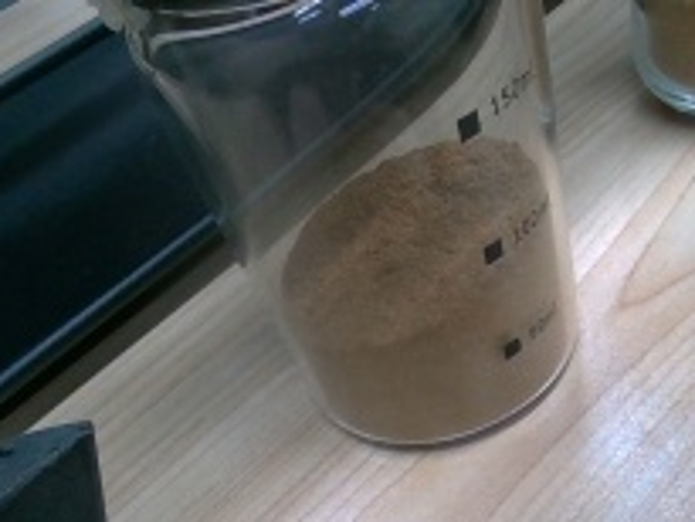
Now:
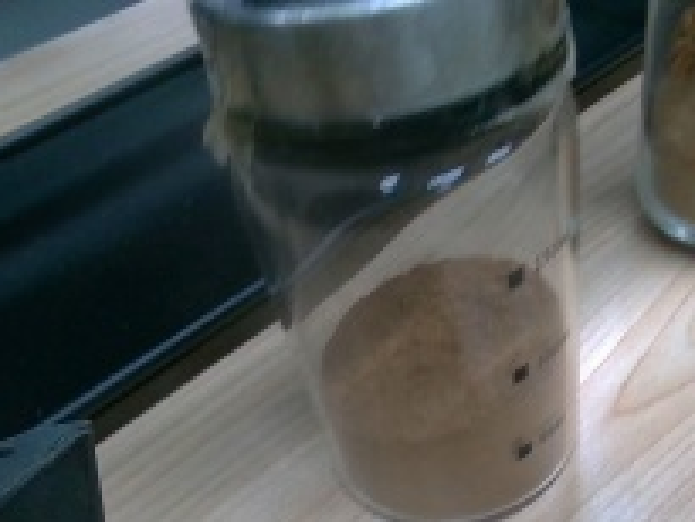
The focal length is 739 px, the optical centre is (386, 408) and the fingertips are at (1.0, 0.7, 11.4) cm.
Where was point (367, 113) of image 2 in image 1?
out of view
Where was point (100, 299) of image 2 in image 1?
[62, 248]
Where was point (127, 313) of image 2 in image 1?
[89, 259]
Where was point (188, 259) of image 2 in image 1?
[151, 196]
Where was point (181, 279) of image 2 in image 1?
[143, 217]
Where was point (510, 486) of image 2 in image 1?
[503, 392]
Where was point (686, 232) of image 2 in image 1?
[693, 100]
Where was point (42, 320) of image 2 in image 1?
[4, 275]
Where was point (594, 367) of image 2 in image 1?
[595, 260]
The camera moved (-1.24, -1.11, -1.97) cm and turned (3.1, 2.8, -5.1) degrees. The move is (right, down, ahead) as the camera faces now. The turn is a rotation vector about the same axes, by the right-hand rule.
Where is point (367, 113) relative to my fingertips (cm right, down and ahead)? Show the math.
In image 1: out of view, so can't triangulate
Depth by eye ≈ 11.3 cm
Right of the camera = (x - centre x) × depth / focal length = (367 - 386) × 11.3 / 739 = -0.3 cm
Down from the camera = (y - centre y) × depth / focal length = (113 - 408) × 11.3 / 739 = -4.5 cm
Offset = (right, down, depth) - fingertips = (-0.3, -4.5, 11.3) - (1.0, 0.7, 11.4) = (-1.3, -5.2, -0.1) cm
Would closing now pinch that exact spot? no
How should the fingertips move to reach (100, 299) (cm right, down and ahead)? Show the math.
In image 1: (62, 248)
Lens distortion: small
Corrected for the turn = (62, 248) rotated by (-3.1, -2.8, 5.1) degrees = (36, 256)
Disparity in x = 36 - 100 = -64 px
Pixels from centre = 36 - 386 = -350 px
Depth = (focal length × move right - pixels from centre × move ahead) / disparity = (739 × (-1.24) - (-350) × (-1.97)) / (-64) = (-916.36 - 689.5) / (-64) = -1605.86 / (-64) = 25.1 cm
Right of the camera = (x - centre x) × depth / focal length = (100 - 386) × 25.1 / 739 = -9.7 cm
Down from the camera = (y - centre y) × depth / focal length = (299 - 408) × 25.1 / 739 = -3.7 cm
Offset = (right, down, depth) - fingertips = (-9.7, -3.7, 25.1) - (1.0, 0.7, 11.4) = (-10.7, -4.4, 13.7) cm
Would closing now pinch that exact spot? no
